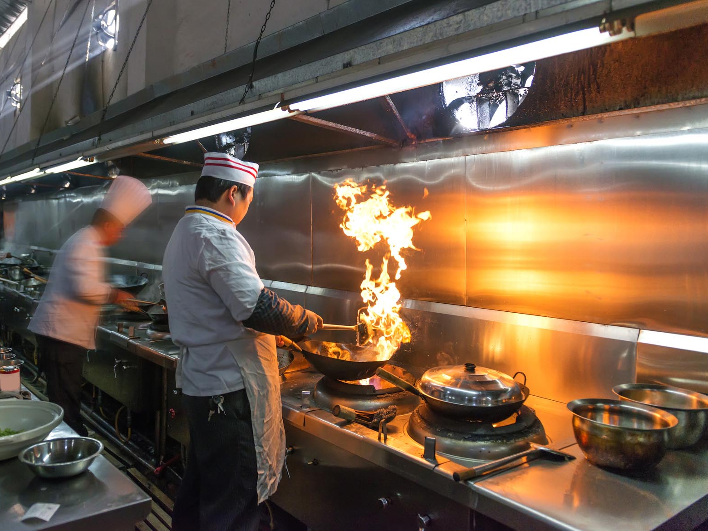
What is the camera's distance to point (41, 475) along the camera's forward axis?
1.53 metres

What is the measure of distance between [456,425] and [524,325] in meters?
0.78

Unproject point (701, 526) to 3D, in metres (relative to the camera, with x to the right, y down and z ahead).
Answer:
(1.13, 0.85, 1.58)

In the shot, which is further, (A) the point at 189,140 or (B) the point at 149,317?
(B) the point at 149,317

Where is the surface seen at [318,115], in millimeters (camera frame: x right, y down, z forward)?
(-204, -861, 2799)

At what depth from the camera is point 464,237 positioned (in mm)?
2822

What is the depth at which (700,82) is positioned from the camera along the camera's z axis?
1888 mm

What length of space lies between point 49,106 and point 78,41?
151cm

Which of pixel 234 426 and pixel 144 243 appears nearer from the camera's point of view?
pixel 234 426

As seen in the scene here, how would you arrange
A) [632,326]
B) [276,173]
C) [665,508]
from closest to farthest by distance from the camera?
[665,508] < [632,326] < [276,173]

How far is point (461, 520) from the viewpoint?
1708 mm

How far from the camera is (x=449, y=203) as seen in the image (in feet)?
9.45

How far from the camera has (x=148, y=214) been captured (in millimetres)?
5854

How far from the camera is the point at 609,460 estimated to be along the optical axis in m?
1.67

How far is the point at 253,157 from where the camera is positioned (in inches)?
170

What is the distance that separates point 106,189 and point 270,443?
556cm

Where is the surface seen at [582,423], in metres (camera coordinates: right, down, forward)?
(0.81, 0.56, 1.71)

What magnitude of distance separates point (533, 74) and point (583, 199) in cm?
66

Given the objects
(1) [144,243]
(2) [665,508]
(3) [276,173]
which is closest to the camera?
(2) [665,508]

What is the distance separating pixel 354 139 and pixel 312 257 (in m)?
1.02

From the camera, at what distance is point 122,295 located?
4.09m

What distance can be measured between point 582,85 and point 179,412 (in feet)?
10.3
